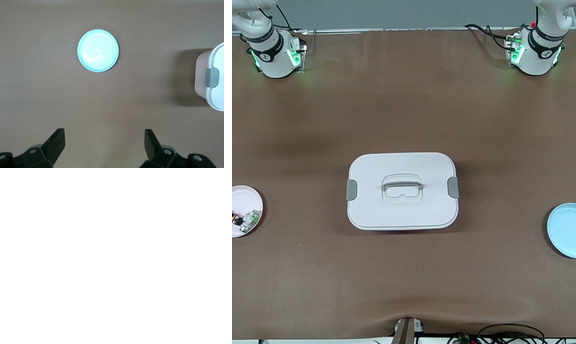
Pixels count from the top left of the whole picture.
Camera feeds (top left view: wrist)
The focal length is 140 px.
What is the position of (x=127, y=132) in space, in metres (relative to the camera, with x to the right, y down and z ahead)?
(0.073, 0.231, 0.665)

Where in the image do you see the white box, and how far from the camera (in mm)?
[214, 63], 445 mm

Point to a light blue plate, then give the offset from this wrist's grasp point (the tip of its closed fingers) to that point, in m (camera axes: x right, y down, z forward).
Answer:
(98, 50), offset (-0.057, -0.218, 0.446)

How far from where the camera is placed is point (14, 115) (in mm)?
697

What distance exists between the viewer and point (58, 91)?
66.0 centimetres

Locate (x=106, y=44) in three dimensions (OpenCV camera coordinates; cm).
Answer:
(-2.9, -18.3, 60.3)

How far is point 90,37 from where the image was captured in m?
0.603

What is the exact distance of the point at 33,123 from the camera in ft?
2.281

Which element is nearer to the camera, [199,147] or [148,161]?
[148,161]

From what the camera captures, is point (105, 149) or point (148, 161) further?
point (105, 149)

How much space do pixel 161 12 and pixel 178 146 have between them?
62.8cm

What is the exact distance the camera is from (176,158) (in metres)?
0.100

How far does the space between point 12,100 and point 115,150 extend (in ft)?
1.916

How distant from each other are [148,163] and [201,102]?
0.655 metres

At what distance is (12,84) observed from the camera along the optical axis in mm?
673

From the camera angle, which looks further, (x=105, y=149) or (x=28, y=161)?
(x=105, y=149)

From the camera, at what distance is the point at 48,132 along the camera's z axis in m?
0.696

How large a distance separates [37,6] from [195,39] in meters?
0.715

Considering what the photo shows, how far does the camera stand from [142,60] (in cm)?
60.9
